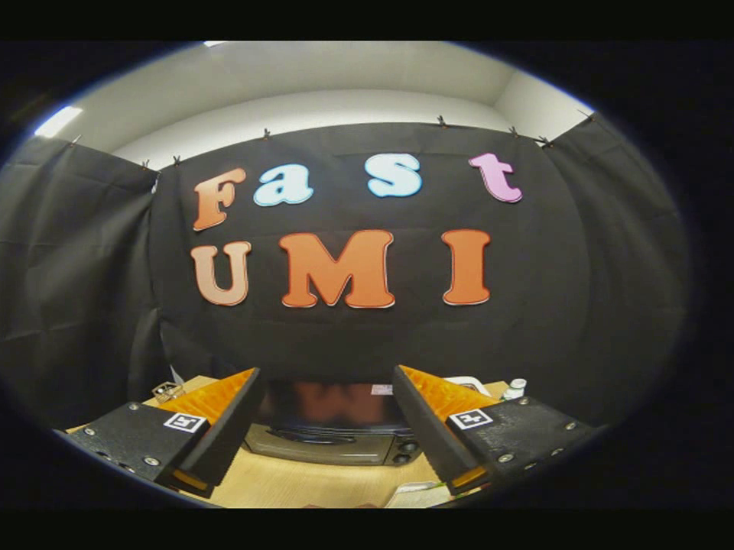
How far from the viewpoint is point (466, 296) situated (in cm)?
72.9

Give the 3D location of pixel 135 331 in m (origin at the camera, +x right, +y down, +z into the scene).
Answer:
(-1.020, 0.283, 0.735)

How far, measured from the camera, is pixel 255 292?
77.6 centimetres

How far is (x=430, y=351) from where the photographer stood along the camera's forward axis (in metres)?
0.735

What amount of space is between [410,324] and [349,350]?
21.2 cm

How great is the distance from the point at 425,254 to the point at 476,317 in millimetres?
279

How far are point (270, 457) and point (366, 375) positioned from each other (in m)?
0.428

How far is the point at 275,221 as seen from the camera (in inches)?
30.19

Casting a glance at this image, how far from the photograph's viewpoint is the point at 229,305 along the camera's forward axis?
79.0cm

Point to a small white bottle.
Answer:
[514,389]

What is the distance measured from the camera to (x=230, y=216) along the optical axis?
78.1cm

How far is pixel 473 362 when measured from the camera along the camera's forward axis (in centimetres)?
73.0

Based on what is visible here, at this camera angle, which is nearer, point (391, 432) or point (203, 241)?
point (391, 432)

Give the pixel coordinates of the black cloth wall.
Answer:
(62, 305)

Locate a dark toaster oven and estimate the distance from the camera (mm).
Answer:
(333, 431), 370 mm

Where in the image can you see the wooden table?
(291, 481)

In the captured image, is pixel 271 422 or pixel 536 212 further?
pixel 536 212

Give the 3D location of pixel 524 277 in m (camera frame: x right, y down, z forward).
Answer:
(0.535, 0.004, 0.723)

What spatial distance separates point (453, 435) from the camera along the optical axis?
69mm

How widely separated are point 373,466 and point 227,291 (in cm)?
77.6
